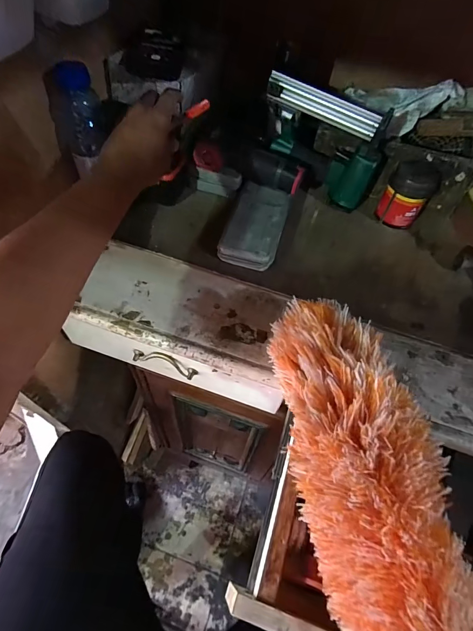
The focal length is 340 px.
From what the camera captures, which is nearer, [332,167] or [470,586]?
[470,586]

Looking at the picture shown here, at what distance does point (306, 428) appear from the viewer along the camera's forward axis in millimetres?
335

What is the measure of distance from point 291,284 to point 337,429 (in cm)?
26.0

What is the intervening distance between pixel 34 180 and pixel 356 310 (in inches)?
19.64

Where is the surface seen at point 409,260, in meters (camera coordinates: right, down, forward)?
(0.289, -0.093, 0.564)

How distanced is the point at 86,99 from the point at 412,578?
2.070ft

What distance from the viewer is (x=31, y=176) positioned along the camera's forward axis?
46.2 centimetres

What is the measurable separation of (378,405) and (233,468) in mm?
797

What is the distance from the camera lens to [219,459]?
3.347 feet

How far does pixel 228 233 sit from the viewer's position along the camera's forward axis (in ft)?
1.717

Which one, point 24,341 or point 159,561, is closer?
point 24,341

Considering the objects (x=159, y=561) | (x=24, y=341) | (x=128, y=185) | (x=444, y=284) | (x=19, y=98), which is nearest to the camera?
(x=24, y=341)

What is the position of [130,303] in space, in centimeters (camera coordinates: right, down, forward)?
(-15.5, -1.7, 49.3)

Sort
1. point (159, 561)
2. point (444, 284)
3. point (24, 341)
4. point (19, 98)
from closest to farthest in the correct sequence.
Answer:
point (24, 341), point (19, 98), point (444, 284), point (159, 561)

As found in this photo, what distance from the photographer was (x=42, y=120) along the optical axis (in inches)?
17.75

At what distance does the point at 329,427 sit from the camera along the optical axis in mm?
328

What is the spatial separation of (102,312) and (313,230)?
0.373 meters

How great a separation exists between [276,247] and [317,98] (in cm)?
24.4

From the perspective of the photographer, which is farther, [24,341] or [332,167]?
[332,167]

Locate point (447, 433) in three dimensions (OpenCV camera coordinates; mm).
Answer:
(264, 147, 421)

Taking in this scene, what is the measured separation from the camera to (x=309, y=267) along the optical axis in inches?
21.31

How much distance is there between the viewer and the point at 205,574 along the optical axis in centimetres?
97.0

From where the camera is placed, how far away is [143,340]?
1.543 ft
